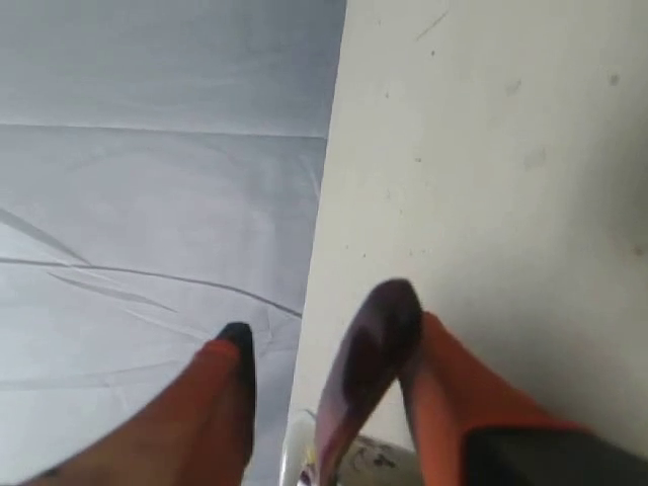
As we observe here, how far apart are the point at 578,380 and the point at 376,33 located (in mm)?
207

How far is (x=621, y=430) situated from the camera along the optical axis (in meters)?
0.115

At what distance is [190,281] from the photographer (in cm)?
52.9

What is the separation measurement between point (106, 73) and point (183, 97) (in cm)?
6.3

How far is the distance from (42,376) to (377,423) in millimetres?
442

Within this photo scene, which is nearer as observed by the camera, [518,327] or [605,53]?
[605,53]

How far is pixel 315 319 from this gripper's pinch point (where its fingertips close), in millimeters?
269

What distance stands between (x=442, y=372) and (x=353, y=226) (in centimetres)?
21.3

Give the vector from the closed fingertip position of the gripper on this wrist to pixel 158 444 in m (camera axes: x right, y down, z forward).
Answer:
(-0.024, -0.003, -0.050)

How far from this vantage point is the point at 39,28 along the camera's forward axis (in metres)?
0.390

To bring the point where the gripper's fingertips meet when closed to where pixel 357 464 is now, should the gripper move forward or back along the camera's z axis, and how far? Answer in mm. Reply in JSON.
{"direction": "forward", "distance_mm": 40}

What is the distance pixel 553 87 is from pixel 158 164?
1.273 ft

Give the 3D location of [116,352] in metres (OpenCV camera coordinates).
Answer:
(-0.225, 0.142, 0.549)

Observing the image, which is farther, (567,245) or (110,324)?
(110,324)

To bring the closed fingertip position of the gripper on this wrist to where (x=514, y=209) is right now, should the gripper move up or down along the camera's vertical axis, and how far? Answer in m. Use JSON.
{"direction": "up", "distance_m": 0.038}

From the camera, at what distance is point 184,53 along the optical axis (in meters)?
0.423

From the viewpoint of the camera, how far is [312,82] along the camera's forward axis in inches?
18.12

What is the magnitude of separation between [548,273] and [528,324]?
1.7 cm

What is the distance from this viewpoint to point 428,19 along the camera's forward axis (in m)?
0.213

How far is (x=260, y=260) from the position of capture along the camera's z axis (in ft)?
1.762

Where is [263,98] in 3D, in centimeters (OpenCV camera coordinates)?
(-5.4, -11.3, 45.7)

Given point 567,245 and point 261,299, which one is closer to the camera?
point 567,245

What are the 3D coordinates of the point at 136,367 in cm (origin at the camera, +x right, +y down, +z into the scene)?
(-20.9, 16.2, 56.3)

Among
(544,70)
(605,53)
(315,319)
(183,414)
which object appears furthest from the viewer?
(315,319)

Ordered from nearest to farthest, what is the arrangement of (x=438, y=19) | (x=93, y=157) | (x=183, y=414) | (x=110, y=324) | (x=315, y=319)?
(x=183, y=414), (x=438, y=19), (x=315, y=319), (x=93, y=157), (x=110, y=324)

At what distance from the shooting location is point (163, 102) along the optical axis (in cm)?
43.8

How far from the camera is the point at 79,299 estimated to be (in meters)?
0.507
